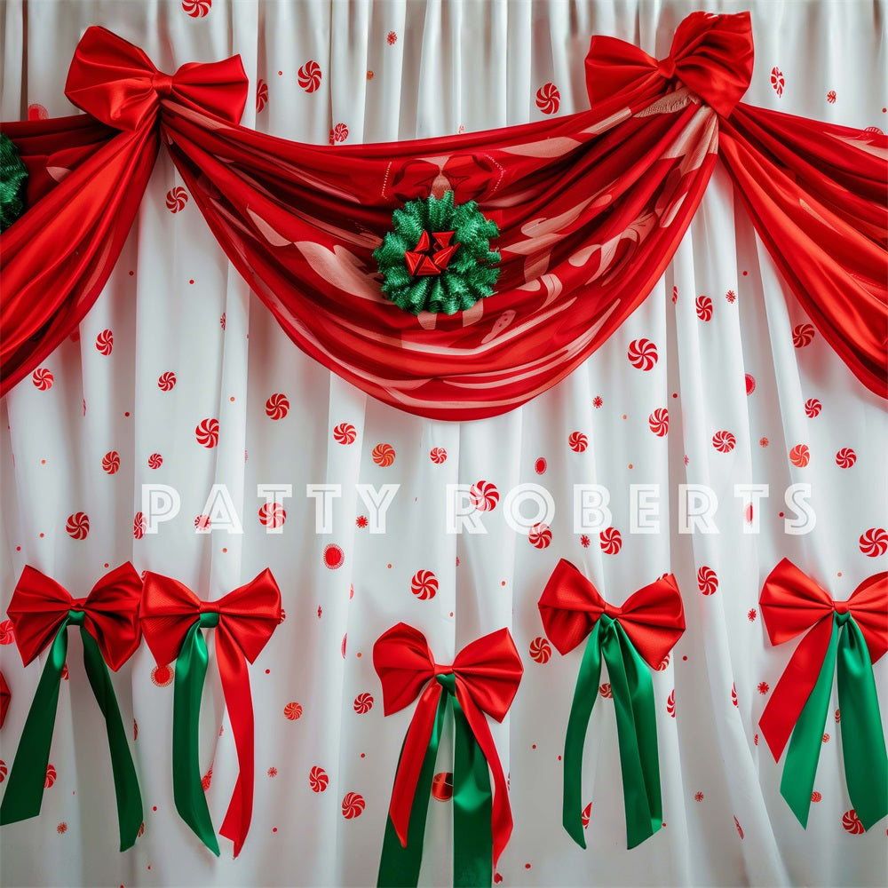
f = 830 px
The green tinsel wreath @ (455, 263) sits 86.8 cm from the camera.
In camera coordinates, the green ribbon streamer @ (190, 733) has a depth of 90.4 cm.
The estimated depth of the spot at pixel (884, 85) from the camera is 97.4 cm.
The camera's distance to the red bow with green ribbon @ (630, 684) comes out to 91.9 cm.
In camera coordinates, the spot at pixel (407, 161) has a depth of 88.0 cm.
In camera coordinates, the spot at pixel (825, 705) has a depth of 92.0 cm.
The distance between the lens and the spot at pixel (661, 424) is 94.5 cm.
